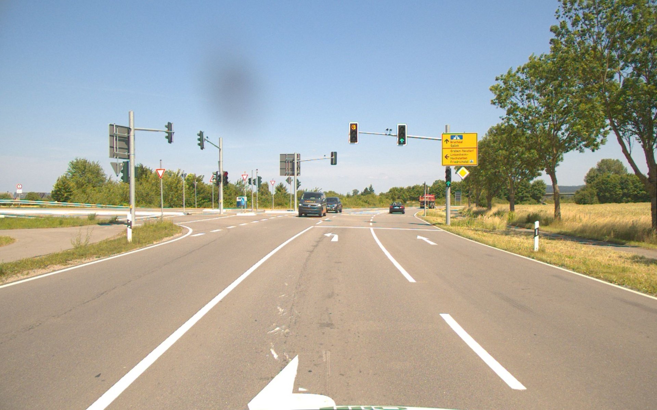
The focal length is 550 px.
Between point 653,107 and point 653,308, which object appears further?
point 653,107

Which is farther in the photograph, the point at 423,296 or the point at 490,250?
the point at 490,250

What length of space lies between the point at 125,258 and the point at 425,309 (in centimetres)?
915

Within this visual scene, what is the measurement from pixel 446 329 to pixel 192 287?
477 centimetres

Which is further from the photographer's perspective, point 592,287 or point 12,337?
point 592,287

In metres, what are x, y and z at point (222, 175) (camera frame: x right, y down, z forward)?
(-9.21, -2.09, 45.57)

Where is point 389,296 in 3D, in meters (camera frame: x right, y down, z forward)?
(0.89, 1.45, 8.83)

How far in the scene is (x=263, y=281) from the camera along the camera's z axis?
10274mm

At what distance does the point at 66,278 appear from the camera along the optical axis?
34.7 ft

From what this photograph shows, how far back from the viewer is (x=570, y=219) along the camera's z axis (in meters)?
38.6

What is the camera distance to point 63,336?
620 centimetres

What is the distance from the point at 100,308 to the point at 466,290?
5.88 metres

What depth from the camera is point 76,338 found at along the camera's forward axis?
5964mm

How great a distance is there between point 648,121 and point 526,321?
23336 mm

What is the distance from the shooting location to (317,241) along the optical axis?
775 inches

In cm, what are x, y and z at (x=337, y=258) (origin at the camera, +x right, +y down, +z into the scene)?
(9, 141, 1433)

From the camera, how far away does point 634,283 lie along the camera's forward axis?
10.9 m

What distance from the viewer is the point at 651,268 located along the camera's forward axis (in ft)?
45.8

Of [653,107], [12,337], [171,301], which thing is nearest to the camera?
[12,337]

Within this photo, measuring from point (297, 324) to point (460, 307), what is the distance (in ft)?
8.26

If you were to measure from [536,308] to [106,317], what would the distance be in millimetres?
5976

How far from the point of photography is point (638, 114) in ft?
78.5

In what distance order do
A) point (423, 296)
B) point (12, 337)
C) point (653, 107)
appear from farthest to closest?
point (653, 107), point (423, 296), point (12, 337)
